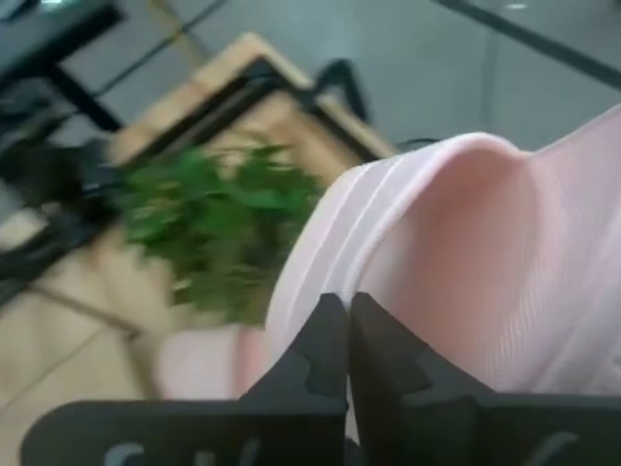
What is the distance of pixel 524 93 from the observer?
1560 mm

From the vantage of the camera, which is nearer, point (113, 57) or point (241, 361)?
point (241, 361)

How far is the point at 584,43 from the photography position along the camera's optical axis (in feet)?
5.166

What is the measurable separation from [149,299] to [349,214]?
1.734 ft

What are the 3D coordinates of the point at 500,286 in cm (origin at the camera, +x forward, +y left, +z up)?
(13.3, -6.0, -1.7)

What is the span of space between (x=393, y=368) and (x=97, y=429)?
4.5 cm

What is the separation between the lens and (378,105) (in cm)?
178.1

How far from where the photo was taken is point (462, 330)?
13.9 centimetres

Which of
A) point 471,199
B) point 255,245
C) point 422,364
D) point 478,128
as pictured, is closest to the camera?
point 422,364

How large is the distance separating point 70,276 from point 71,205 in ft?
0.375

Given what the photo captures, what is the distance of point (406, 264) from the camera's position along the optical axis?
159mm

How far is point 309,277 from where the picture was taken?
0.122 m

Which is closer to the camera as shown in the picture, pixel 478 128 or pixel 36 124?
pixel 36 124

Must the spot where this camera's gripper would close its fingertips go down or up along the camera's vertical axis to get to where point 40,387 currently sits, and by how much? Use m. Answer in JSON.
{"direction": "down", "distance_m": 0.174}

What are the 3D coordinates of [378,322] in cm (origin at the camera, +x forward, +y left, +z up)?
(8.6, -1.4, -1.8)

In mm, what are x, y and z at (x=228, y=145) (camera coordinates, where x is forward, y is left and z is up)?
(680, 133, 141)

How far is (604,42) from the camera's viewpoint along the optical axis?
154.6 cm

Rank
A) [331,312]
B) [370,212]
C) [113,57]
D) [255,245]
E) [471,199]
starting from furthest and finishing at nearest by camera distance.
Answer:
[113,57] → [255,245] → [471,199] → [370,212] → [331,312]

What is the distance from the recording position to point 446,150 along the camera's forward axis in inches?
4.85

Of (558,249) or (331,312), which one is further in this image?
(558,249)

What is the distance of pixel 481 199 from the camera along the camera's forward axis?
5.80 inches

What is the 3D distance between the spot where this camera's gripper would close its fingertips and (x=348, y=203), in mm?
34

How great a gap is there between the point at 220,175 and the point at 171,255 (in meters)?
0.090

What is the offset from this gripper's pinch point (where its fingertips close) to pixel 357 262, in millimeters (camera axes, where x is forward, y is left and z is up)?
(2, -3, 12)

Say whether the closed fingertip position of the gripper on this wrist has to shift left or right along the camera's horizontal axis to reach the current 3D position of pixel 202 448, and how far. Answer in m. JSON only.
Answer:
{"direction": "left", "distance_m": 0.019}

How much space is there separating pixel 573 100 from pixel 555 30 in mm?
375

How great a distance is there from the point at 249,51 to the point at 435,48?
1.326 meters
